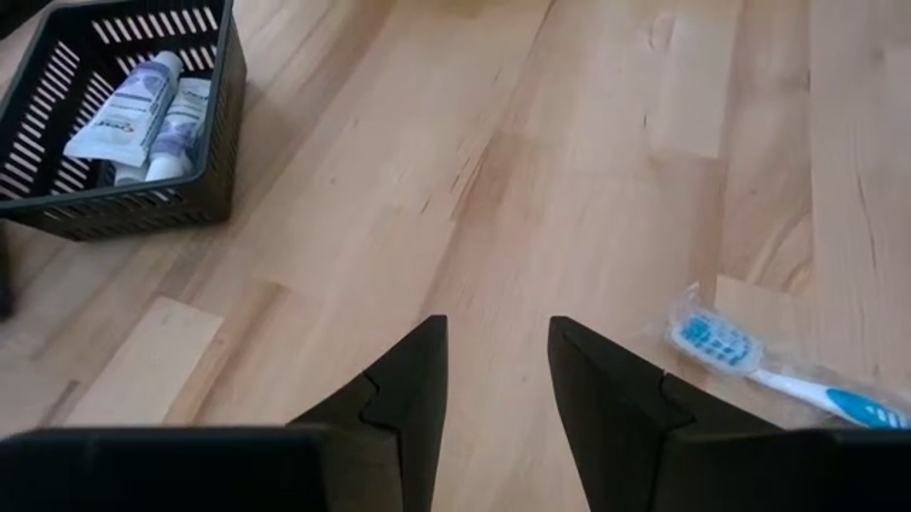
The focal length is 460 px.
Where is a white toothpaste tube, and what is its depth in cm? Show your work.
Location: (116, 137)
Opposite edges: (111, 96), (156, 136)
Apparent size = sqrt((156 - 111)^2 + (136 - 96)^2) = 60 px
True size ≈ 3.6 cm
Distance from the camera = focal length * true size / apparent size = 460 * 3.6 / 60 = 27.6 cm
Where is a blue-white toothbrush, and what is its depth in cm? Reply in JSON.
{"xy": [706, 336], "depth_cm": 20.5}
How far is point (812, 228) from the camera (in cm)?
24.9
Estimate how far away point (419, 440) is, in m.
0.072
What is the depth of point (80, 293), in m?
0.242
